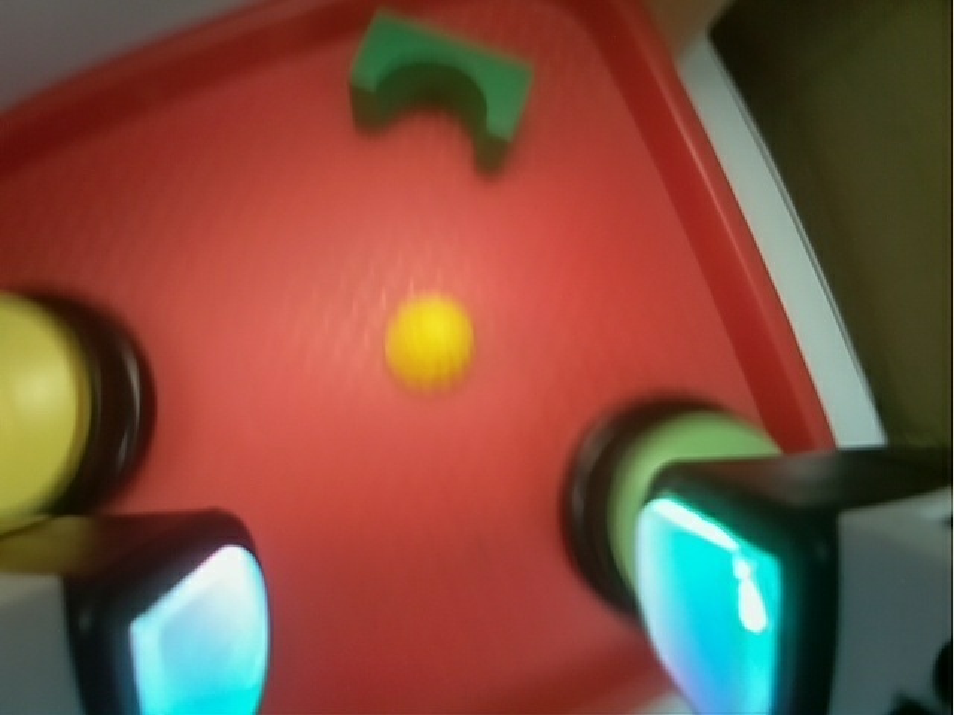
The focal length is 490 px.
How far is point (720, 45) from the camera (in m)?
0.221
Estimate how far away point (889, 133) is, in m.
0.173
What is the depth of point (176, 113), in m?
0.187
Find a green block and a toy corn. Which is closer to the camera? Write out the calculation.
Green block: at (436, 88), depth ~ 18.2 cm
Toy corn: at (430, 340), depth ~ 16.1 cm
Comparison: 16.1 < 18.2
Closer: toy corn
